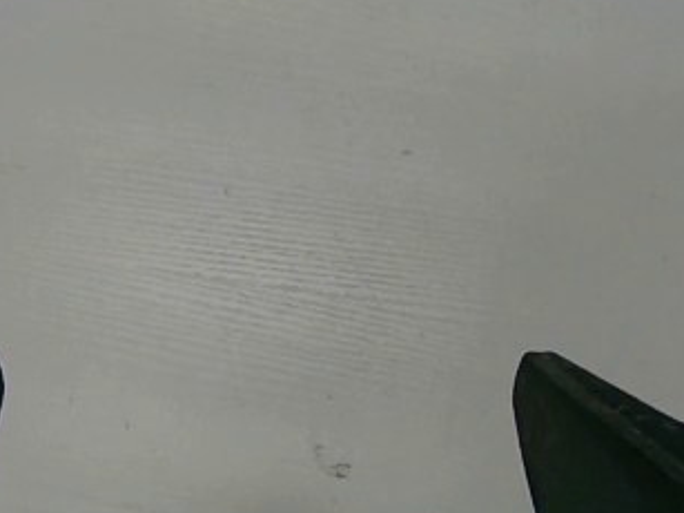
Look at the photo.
the surface at (620, 228) distance from lens ... 357 mm
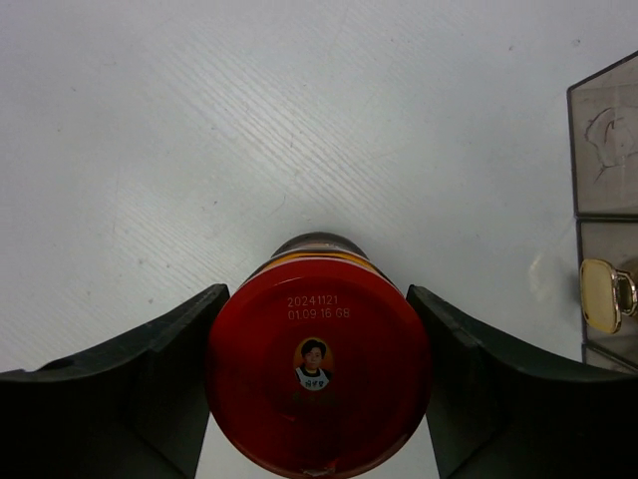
the surface at (111, 384) distance from lens ... 70 mm
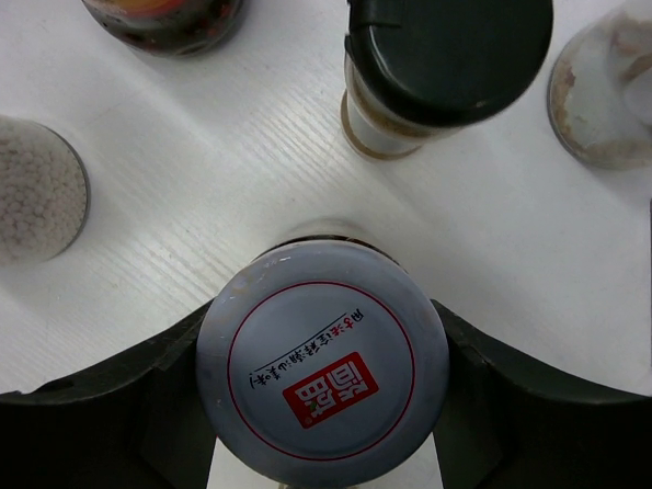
the surface at (106, 65) distance from lens ... 184 mm
